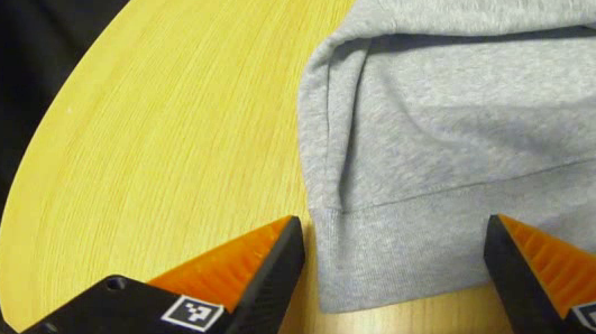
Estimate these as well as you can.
the yellow wooden table @ (175, 120) depth (from camera) (cm):
21
sensor-to-grey sweatshirt @ (534, 98) distance (cm):
15
depth reading for pixel (285, 94) (cm):
20
pixel (293, 187) depth (from camera) (cm):
17
